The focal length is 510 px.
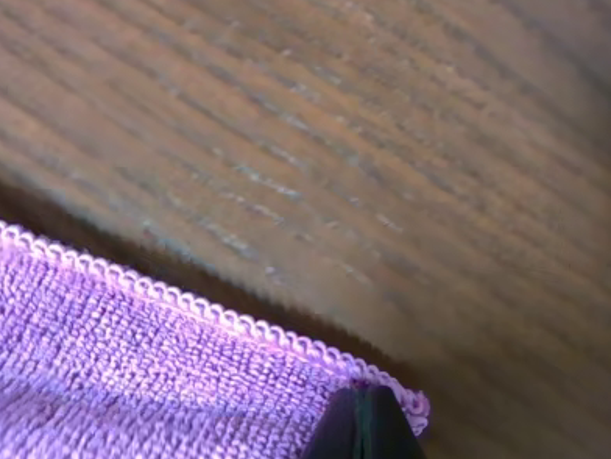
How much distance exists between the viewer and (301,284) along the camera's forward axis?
10.2cm

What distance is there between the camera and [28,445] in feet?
0.33

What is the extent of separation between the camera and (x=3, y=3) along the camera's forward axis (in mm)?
115

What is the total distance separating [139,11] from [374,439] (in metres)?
0.10

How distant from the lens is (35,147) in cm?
11.1

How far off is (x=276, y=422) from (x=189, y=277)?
3.4 cm

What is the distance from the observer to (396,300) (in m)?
0.10

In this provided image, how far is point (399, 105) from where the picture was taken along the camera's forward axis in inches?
4.12

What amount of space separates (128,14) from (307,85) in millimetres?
41

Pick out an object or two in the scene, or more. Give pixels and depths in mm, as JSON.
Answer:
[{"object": "cloth", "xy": [55, 372], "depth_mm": 104}]

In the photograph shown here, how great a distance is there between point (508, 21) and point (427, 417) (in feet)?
0.28

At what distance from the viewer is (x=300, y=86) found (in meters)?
0.11

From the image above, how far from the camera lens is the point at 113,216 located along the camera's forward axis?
107 mm

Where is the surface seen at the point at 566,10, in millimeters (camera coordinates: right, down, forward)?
(56, -47, 104)

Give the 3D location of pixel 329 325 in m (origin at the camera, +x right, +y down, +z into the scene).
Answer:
(0.005, 0.019, 0.101)
